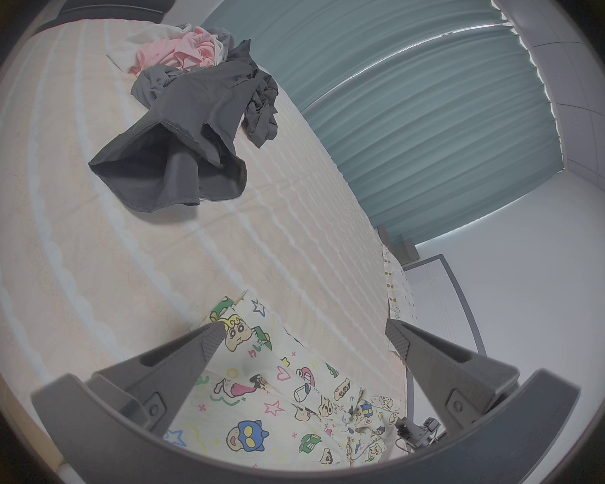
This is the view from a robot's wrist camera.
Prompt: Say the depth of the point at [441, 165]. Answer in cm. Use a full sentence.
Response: The point at [441, 165] has a depth from the camera of 112.4 centimetres.

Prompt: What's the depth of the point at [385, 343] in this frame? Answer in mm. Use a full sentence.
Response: The distance between the lens and the point at [385, 343] is 581 millimetres.

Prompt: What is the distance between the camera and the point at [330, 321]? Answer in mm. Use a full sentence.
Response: The estimated depth of the point at [330, 321] from the camera is 353 millimetres.

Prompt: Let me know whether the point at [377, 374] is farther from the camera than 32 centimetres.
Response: Yep.

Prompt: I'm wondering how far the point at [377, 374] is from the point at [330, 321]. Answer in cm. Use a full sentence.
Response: As the crow flies, the point at [330, 321] to the point at [377, 374] is 32.0 centimetres.

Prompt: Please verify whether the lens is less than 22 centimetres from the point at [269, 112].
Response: Nope.

